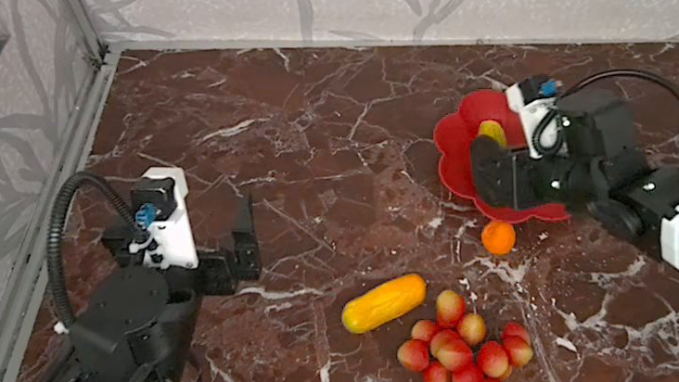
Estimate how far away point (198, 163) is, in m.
1.077
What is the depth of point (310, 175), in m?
1.068
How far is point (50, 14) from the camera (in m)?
1.137
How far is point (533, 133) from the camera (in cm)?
75.6
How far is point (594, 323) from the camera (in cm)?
91.3
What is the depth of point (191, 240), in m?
0.609
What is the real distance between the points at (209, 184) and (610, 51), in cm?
73.4
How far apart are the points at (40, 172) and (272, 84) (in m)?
0.398
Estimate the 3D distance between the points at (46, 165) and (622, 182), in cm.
91.5
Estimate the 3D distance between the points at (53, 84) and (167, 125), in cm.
21.1
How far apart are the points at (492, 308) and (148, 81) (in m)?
0.696
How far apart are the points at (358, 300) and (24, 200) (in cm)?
56.1
